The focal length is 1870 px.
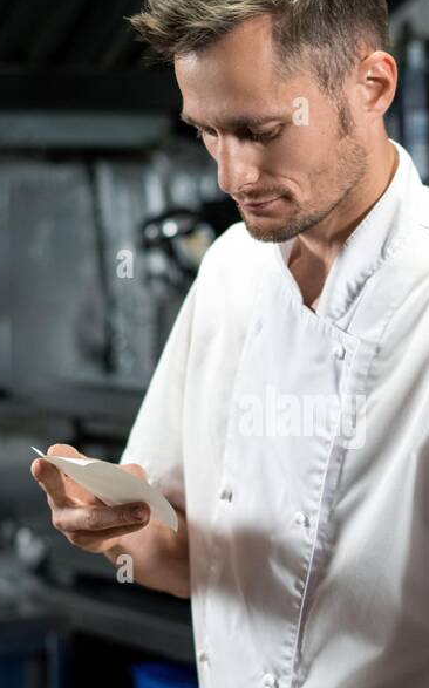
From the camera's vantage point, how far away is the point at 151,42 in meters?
1.75

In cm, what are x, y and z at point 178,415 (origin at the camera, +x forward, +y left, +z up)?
(210, 4, -8)

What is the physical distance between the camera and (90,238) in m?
4.38

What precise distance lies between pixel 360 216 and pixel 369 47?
0.18 meters

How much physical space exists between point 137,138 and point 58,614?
119 centimetres

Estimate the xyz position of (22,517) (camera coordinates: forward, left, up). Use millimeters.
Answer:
(4035, 413, -374)

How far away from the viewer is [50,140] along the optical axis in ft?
13.7

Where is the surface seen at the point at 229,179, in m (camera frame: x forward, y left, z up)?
(1.71, -0.01, 0.15)

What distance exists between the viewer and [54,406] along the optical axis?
12.5 feet

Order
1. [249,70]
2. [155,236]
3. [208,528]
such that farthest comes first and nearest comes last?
[155,236] → [208,528] → [249,70]

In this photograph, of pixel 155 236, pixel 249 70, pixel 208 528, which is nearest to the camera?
pixel 249 70

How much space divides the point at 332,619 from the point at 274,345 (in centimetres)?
29

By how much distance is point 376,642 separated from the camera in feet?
5.83

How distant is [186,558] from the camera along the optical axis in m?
2.06

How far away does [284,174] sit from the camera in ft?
5.58

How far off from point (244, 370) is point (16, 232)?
7.99 ft

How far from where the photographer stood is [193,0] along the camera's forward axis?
1649 millimetres

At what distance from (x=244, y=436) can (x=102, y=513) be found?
173mm

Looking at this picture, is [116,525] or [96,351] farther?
[96,351]

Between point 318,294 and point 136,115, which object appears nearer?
point 318,294

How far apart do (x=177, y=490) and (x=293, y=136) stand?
22.0 inches

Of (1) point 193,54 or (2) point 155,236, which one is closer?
(1) point 193,54

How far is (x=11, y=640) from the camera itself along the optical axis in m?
3.62
